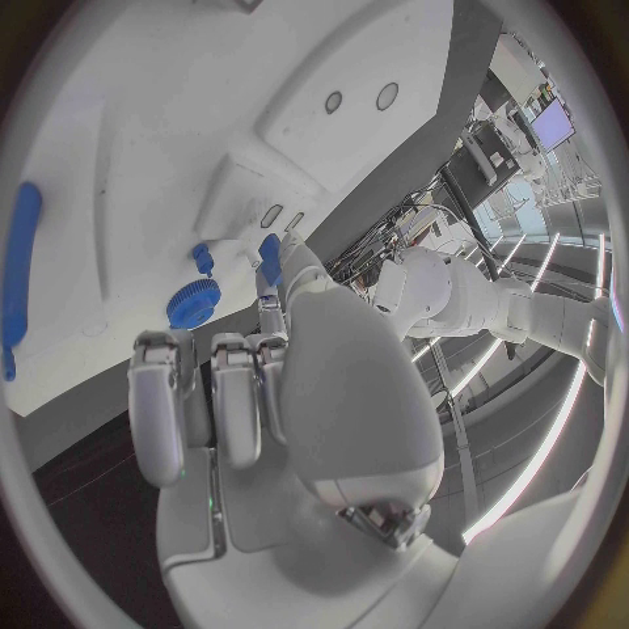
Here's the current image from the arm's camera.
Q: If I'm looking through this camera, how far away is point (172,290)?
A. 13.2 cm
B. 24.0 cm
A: A. 13.2 cm
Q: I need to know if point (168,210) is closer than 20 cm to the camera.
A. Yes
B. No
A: A. Yes
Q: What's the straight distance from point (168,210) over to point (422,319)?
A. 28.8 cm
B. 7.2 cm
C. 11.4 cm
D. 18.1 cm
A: A. 28.8 cm
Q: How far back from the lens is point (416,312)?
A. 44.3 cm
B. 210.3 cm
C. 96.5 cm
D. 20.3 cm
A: D. 20.3 cm
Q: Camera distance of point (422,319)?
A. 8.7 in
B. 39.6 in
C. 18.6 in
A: A. 8.7 in
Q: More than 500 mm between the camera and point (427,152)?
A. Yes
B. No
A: B. No
